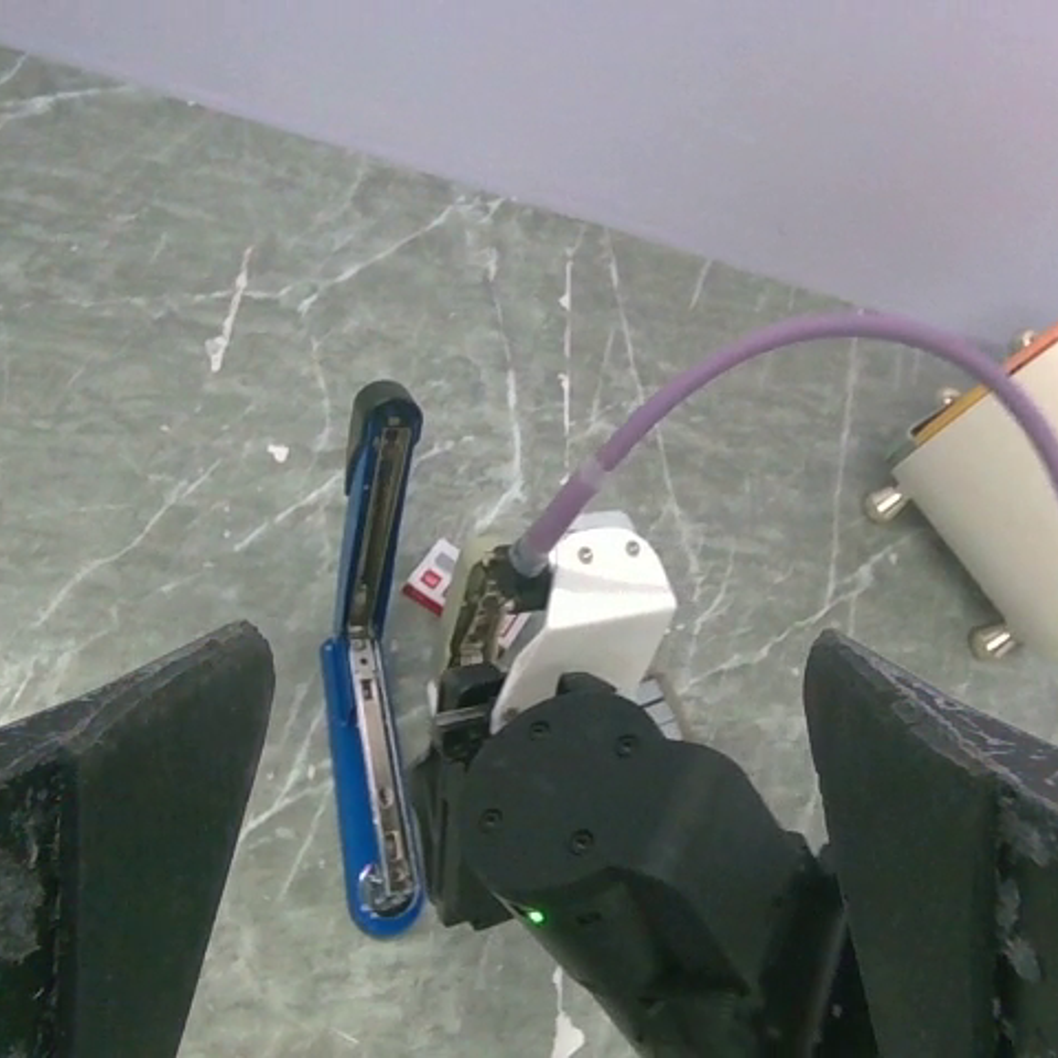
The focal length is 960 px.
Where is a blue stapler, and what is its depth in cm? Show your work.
Location: (384, 882)
Endpoints: (370, 384), (373, 935)
Span in pixels = sqrt((373 - 370)^2 + (935 - 384)^2) = 551 px
True span: about 26.0 cm
Distance = focal length * true span / span in pixels = 960 * 26.0 / 551 = 45.3 cm
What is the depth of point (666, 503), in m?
0.649
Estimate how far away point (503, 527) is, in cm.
59.2
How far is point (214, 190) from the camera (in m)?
0.633
